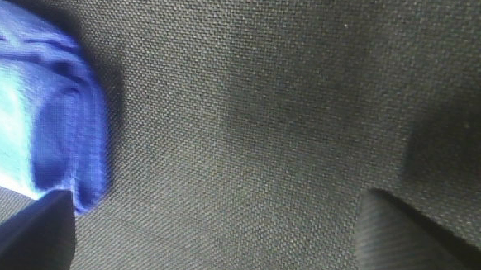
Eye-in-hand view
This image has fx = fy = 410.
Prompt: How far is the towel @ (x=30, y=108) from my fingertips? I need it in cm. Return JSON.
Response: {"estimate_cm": 9.8}

